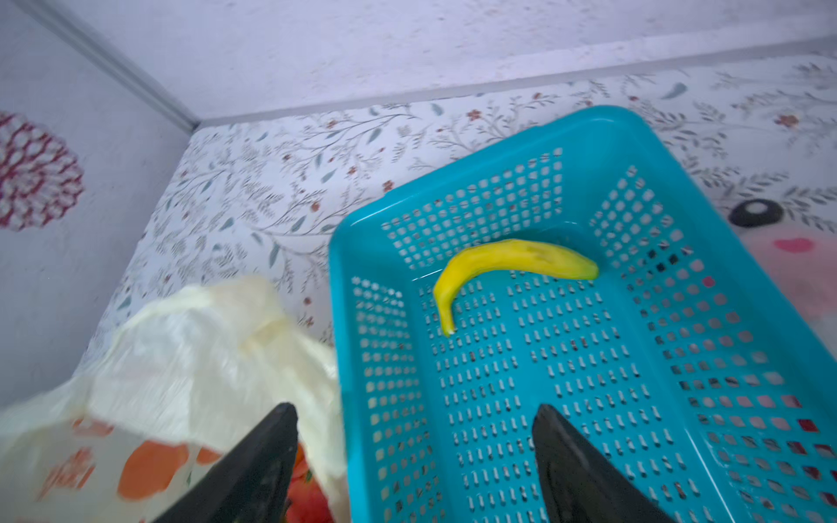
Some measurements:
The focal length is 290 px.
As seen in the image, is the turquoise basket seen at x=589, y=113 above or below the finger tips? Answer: above
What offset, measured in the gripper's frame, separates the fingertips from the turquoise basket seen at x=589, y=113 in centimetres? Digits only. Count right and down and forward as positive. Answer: [13.6, -7.7, 18.3]
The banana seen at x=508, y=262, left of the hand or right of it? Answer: right
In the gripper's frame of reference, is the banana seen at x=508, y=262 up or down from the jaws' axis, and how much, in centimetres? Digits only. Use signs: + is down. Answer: 4.5
